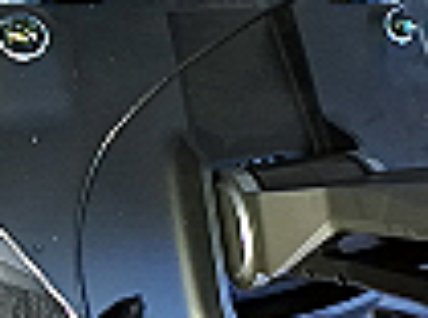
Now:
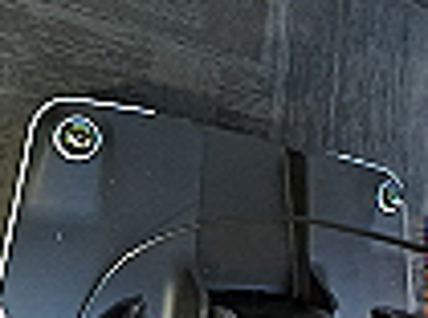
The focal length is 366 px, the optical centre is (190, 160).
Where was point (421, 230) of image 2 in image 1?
out of view
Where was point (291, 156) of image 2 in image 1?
[276, 15]
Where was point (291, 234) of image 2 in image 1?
[298, 94]
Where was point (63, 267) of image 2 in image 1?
[46, 167]
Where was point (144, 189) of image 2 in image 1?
[113, 75]
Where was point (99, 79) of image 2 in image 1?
hidden
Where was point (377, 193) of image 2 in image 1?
[382, 24]
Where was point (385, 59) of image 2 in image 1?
out of view
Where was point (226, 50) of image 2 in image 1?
out of view
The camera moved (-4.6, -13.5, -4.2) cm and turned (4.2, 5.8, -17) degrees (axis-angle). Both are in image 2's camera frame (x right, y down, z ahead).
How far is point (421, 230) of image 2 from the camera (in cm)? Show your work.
Same point in image 1: out of view, so can't triangulate
Estimated depth ≈ 110.4 cm
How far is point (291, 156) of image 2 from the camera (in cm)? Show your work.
Same point in image 1: (276, 15)
Lens distortion: small
With the camera's turn undone = (276, 15) rotated by (-4.2, -5.8, 17) degrees = (269, 72)
Disparity in y = 72 − 156 = -84 px
Pixels from centre = 72 − 160 = -88 px
Depth = (focal length × move down − pixels from centre × move ahead) / disparity = (366 × (-13.5) − (-88) × (-4.2)) / (-84) = (-4941 − 369.6) / (-84) = -5310.6 / (-84) = 63.2 cm
